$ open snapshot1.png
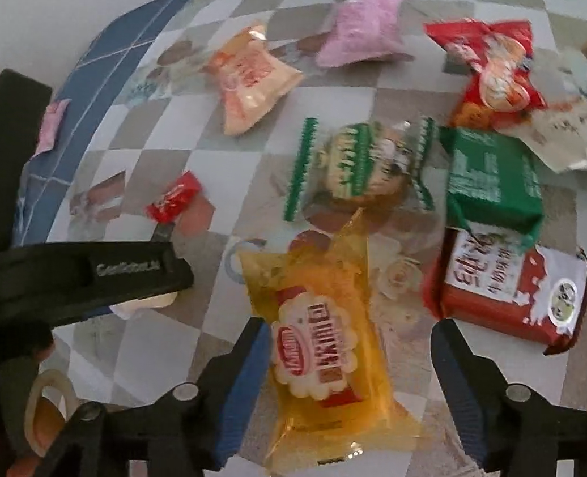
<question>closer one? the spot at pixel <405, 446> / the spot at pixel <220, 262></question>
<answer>The spot at pixel <405, 446>.</answer>
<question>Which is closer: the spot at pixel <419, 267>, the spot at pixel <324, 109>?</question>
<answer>The spot at pixel <419, 267>.</answer>
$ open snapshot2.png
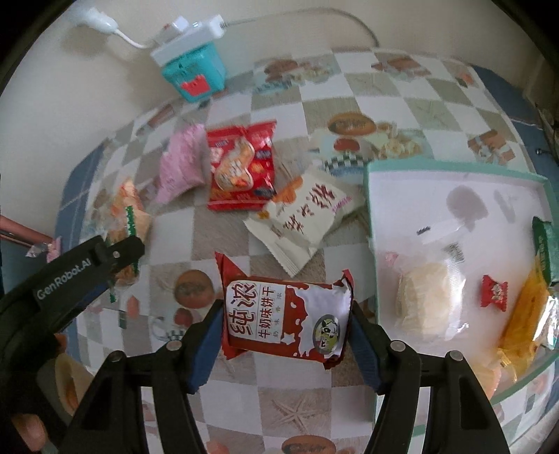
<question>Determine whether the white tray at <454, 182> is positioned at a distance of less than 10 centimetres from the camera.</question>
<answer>No.</answer>
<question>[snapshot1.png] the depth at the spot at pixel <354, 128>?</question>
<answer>18.3 centimetres.</answer>
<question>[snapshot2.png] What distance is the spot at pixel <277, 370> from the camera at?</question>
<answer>16.2 centimetres.</answer>
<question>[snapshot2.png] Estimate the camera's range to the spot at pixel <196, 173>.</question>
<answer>20.2 centimetres.</answer>
